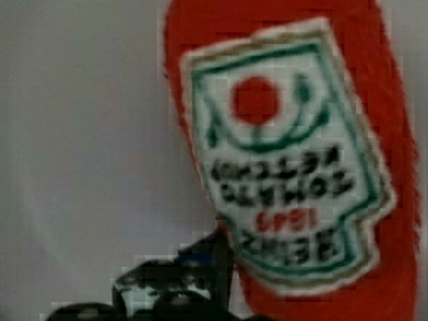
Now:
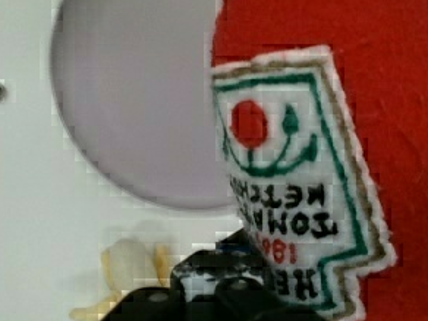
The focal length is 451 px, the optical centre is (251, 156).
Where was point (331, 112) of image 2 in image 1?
moved
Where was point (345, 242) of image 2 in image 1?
moved
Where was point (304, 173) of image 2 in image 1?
moved
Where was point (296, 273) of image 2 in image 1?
moved
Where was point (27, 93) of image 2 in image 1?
out of view
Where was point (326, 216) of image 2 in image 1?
moved
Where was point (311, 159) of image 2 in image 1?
moved
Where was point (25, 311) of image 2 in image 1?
out of view
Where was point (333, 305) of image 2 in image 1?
moved
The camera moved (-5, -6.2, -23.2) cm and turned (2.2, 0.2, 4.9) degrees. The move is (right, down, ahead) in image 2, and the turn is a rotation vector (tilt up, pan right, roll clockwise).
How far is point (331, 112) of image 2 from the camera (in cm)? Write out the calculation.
Same point in image 1: it moved, so can't triangulate
Depth by eye ≈ 11.5 cm
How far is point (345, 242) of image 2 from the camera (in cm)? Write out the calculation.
Same point in image 1: it moved, so can't triangulate
Depth by eye ≈ 12.1 cm
